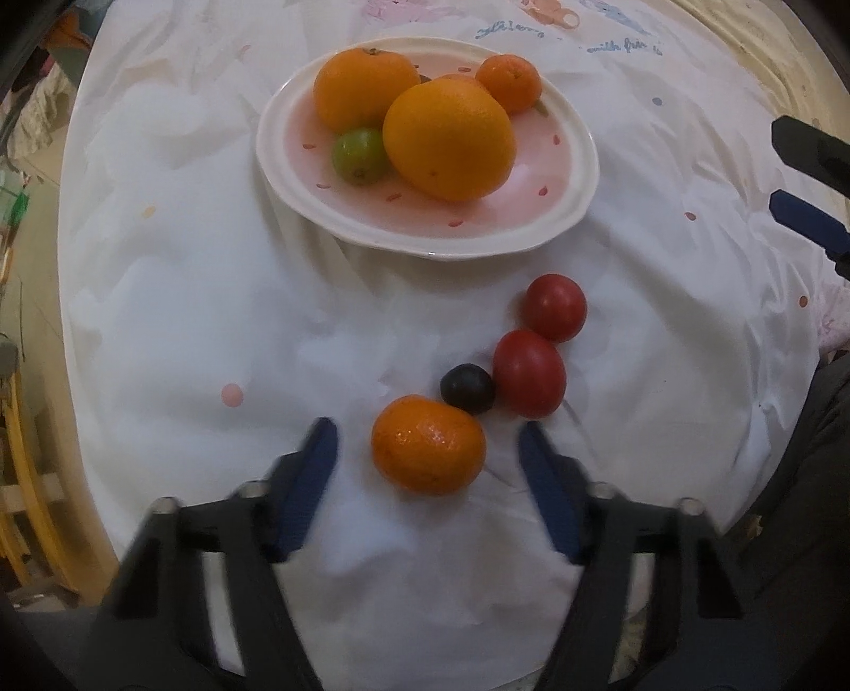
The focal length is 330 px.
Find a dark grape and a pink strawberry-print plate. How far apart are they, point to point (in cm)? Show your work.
Dark grape: pixel (468, 388), depth ≈ 13.5 cm
Pink strawberry-print plate: pixel (577, 176), depth ≈ 15.5 cm
Offset across the image ≈ 13.2 cm
Depth offset = 15.5 - 13.5 = 2.0 cm
Straight-line distance = √(offset across the image² + depth offset²) = √(13.2² + 2.0²) = 13.4 cm
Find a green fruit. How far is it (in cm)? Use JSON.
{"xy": [359, 156], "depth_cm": 14.1}
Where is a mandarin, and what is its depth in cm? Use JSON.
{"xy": [428, 452], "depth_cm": 10.6}
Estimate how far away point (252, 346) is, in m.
0.129
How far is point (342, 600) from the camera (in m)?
0.107
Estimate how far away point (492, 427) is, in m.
0.138
